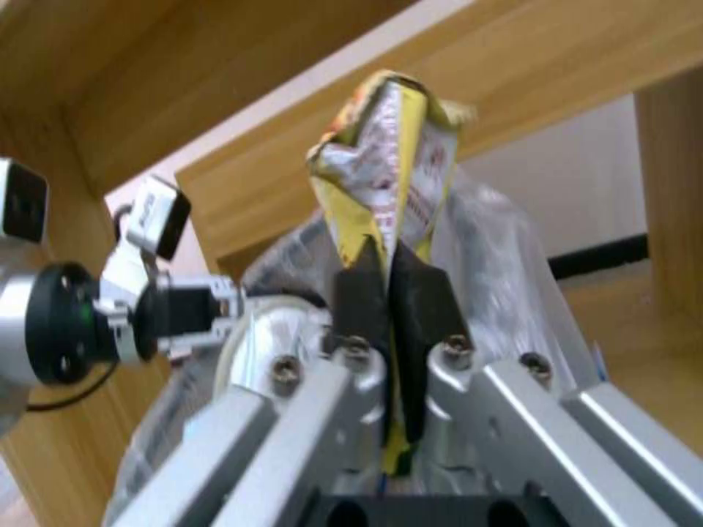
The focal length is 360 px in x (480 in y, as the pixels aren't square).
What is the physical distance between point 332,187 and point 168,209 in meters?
0.165

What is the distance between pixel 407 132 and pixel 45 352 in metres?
0.250

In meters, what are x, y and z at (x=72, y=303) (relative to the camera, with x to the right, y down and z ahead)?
(-0.184, 0.020, 0.230)

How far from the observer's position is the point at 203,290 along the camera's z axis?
0.246 meters

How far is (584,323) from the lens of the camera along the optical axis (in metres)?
0.622

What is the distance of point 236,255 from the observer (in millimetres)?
455

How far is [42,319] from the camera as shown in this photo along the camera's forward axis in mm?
223

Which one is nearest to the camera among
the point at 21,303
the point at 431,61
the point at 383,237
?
the point at 383,237

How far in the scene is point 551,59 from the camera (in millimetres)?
288

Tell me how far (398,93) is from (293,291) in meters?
0.166

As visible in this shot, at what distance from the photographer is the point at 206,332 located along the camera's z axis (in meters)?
0.246

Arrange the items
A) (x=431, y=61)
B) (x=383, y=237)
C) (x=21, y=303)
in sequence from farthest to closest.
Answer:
(x=431, y=61), (x=21, y=303), (x=383, y=237)

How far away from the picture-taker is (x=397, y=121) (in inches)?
5.38

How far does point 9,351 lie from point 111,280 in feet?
0.221

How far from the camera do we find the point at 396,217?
133 mm

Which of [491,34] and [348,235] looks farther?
[491,34]

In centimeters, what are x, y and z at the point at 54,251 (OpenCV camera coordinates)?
(-70.0, -1.9, 82.0)

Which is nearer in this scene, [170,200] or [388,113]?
[388,113]

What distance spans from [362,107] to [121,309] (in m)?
0.194

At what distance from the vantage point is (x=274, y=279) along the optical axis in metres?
0.273

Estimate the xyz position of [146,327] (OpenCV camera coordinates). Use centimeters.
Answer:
(-14.1, 3.3, 23.9)

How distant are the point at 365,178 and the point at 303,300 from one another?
147 millimetres

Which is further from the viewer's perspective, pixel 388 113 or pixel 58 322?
pixel 58 322
